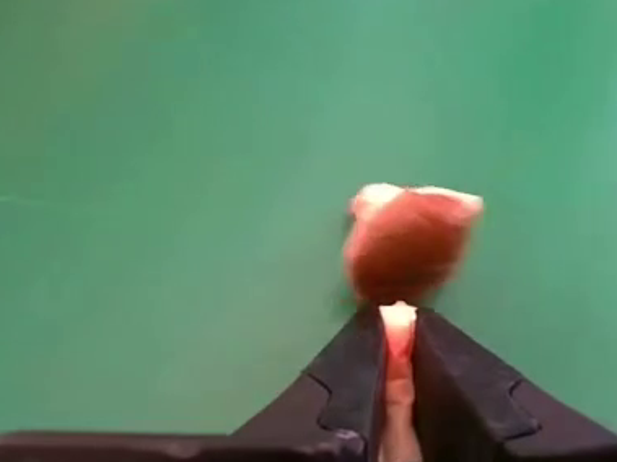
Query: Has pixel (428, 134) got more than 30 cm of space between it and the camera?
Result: no
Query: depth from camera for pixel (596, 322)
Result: 12 cm
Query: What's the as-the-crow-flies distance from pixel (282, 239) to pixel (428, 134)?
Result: 6 cm
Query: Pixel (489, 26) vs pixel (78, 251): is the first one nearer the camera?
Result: no
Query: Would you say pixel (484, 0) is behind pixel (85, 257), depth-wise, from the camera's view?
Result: yes
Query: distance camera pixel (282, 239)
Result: 13 cm
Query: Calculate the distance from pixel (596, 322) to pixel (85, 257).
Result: 12 cm
